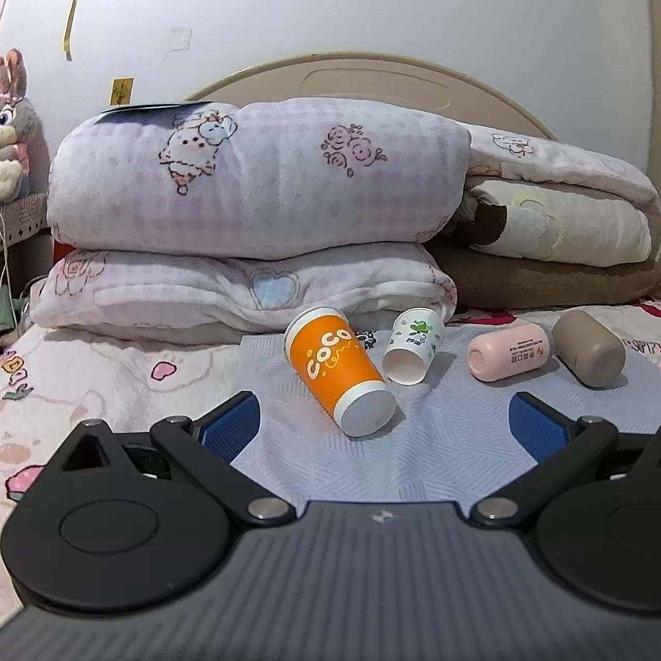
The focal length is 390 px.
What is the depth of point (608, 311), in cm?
75.3
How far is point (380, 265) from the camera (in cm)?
54.2
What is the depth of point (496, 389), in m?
0.449
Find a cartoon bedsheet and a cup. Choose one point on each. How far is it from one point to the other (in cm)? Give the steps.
Cartoon bedsheet: pixel (57, 378), depth ≈ 34.9 cm
Cup: pixel (324, 350), depth ≈ 38.2 cm
Offset in the image plane ≈ 34.2 cm
Depth offset = 38.2 − 34.9 = 3.3 cm
Total distance = √(offset in the image plane² + depth offset²) = √(34.2² + 3.3²) = 34.4 cm
